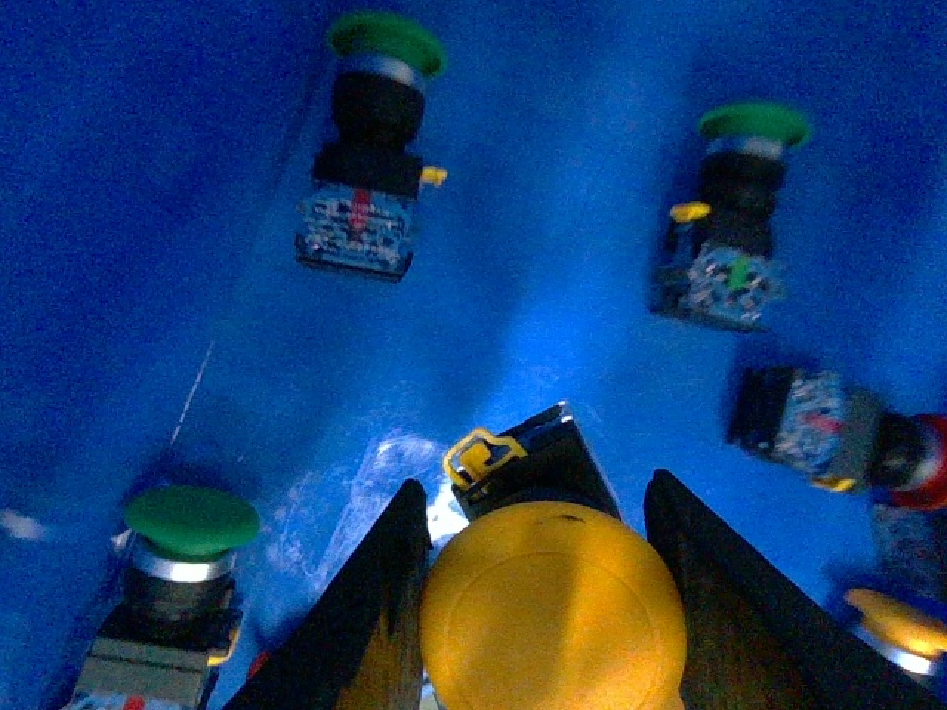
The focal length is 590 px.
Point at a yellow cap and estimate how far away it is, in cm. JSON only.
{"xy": [551, 610], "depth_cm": 7.6}
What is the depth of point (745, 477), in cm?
22.7
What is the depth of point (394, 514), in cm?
9.0
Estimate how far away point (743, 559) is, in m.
0.08
